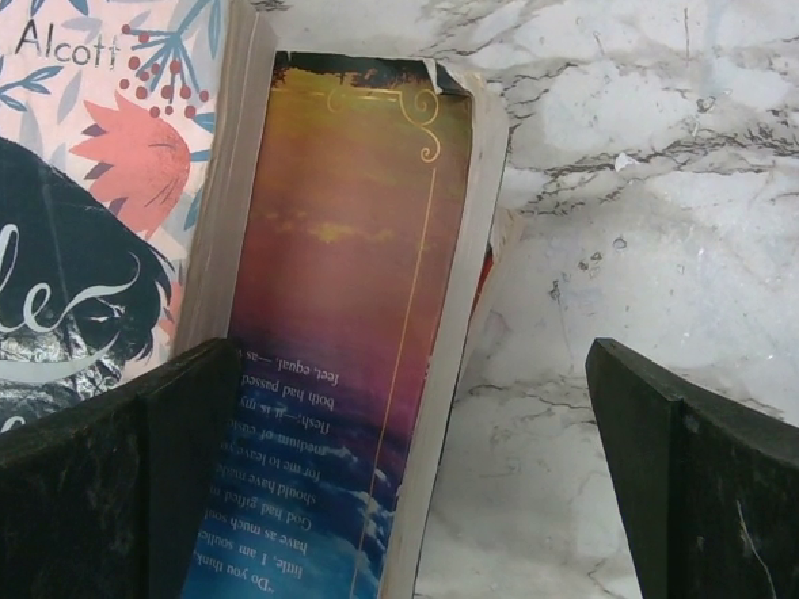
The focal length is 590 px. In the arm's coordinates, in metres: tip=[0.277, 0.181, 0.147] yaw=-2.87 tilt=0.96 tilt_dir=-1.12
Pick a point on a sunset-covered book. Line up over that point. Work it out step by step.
Sunset-covered book: at (384, 138)
Spot straight below the gripper: (407, 349)
Offset right in the image ≈ -0.004 m
Offset up in the image ≈ 0.053 m
Image right, in the arm's axes = (cos(yaw), sin(yaw)) = (cos(-2.87), sin(-2.87)) = (-0.963, -0.268)
Image up, in the arm's axes = (-sin(yaw), cos(yaw)) = (0.268, -0.963)
Move = offset right × image right + offset up × image up = -0.004 × (-0.963, -0.268) + 0.053 × (0.268, -0.963) = (0.018, -0.050) m
Goal = tip + move = (0.277, 0.181) + (0.018, -0.050) = (0.295, 0.131) m
Length of the move = √(0.018² + (-0.050)²) = 0.053 m
Lined up before moving (within 0.02 m)? 0.053 ≥ 0.02, so no
